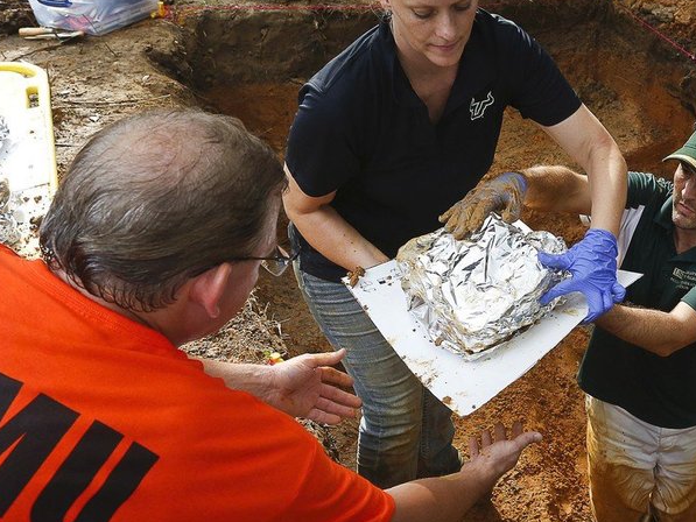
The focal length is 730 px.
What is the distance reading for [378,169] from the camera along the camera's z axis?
2.13 metres

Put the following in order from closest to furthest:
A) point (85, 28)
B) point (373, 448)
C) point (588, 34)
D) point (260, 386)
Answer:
point (260, 386), point (373, 448), point (85, 28), point (588, 34)

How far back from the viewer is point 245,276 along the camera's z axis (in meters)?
1.34

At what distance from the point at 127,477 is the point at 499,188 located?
58.6 inches

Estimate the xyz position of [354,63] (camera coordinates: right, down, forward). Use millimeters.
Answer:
(20, -540, 1979)

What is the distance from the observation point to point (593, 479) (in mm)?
2985

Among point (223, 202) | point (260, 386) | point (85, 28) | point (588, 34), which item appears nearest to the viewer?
point (223, 202)

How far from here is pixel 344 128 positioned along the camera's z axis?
1.96m

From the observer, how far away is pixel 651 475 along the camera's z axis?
2.85 metres

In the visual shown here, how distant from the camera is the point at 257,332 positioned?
3.08 metres

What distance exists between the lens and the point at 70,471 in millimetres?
1131

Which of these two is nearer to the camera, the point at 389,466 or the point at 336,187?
the point at 336,187

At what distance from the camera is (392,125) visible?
80.7 inches

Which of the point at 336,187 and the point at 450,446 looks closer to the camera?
the point at 336,187

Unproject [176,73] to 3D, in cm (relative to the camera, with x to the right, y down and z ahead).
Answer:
(-107, -118, 468)

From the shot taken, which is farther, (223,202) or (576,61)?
(576,61)

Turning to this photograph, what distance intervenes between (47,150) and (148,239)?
5.22 feet

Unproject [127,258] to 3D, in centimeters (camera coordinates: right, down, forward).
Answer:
(-35, -1, 123)

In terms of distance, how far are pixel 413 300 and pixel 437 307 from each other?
0.31ft

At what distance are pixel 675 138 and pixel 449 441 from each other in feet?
10.4

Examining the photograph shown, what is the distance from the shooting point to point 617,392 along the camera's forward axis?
268cm

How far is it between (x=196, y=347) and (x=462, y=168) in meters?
1.28

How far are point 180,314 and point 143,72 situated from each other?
10.9 ft
